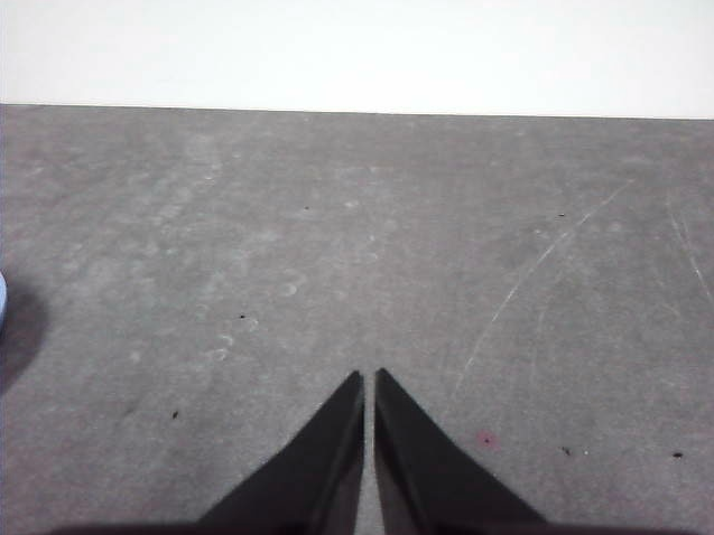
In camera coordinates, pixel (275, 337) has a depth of 317 mm.
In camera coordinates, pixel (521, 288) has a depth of 358 mm.
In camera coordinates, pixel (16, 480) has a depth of 234 mm.
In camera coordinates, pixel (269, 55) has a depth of 676 mm.
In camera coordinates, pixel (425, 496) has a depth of 72 mm.
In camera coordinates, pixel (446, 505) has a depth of 70 mm.
